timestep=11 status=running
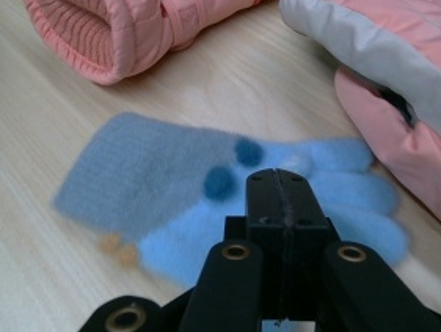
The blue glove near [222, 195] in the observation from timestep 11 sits 13.9 centimeters from the camera.
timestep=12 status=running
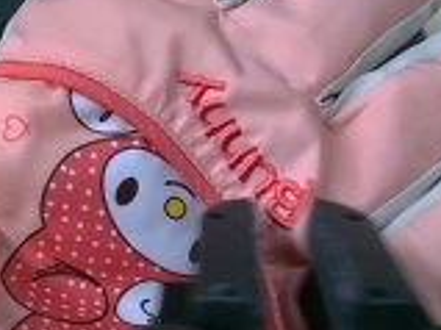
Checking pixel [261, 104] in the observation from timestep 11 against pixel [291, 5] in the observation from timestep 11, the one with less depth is pixel [291, 5] in the observation from timestep 11.
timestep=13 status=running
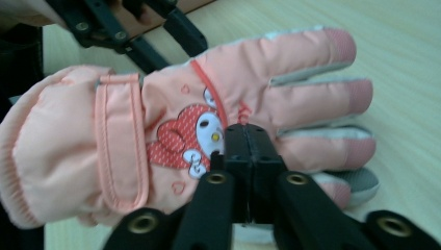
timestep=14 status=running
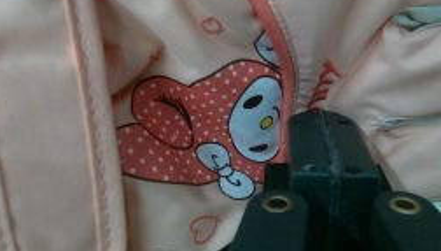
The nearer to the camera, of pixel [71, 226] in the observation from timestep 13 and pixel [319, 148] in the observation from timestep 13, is pixel [319, 148] in the observation from timestep 13.
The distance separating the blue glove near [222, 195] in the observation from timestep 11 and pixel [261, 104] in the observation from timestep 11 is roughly 5.8 centimeters.
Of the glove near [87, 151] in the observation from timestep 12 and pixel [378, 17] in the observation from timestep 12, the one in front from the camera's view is the glove near [87, 151] in the observation from timestep 12.
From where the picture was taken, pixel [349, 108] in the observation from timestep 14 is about 12.8 centimeters away.
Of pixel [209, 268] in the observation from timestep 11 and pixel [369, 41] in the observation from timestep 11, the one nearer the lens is pixel [209, 268] in the observation from timestep 11.
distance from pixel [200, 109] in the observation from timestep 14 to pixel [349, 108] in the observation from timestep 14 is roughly 5.1 centimeters
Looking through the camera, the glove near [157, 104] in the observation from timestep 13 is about 12.2 centimeters away.
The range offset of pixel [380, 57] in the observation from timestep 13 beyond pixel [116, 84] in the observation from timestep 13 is 10.7 centimeters.
